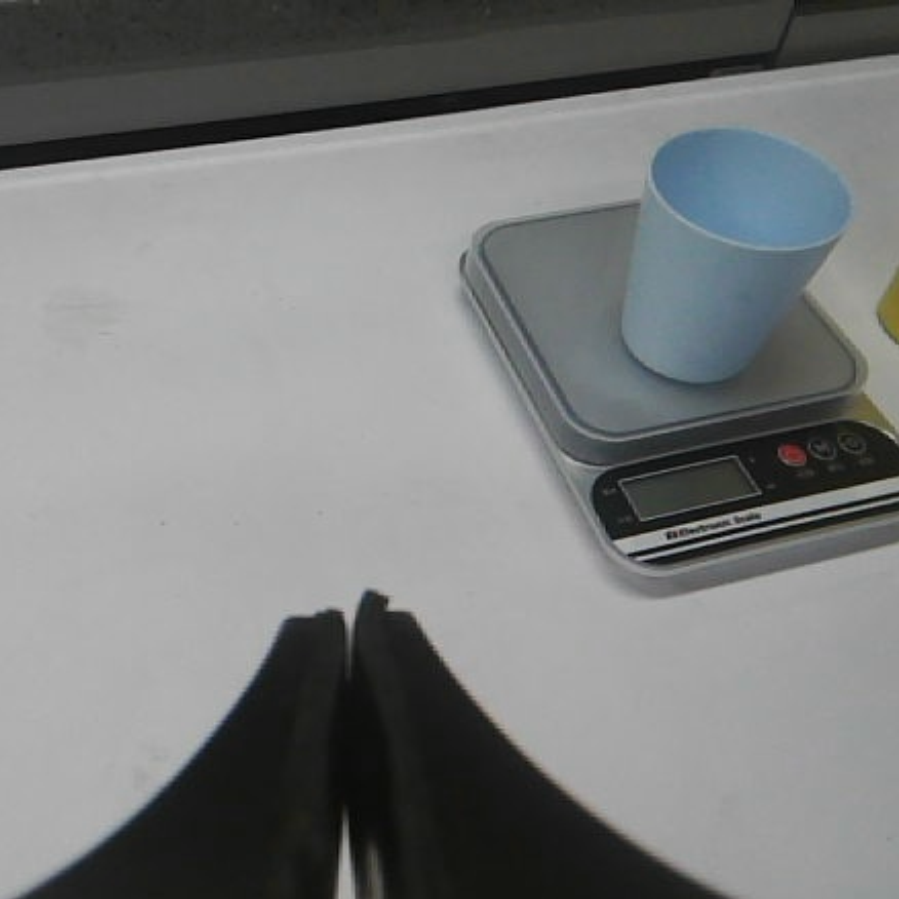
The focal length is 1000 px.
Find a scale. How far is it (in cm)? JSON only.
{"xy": [688, 477], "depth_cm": 41.9}
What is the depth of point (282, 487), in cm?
43.5
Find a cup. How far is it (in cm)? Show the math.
Location: (744, 214)
Edge pixels: (641, 202), (794, 301)
Size in the image = sqrt((794 - 641)^2 + (301 - 202)^2) = 182 px
True size ≈ 7.0 cm
Distance = focal length * true size / size in the image = 1000 * 7.0 / 182 = 38.5 cm
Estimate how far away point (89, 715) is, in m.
0.365
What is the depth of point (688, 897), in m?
0.064
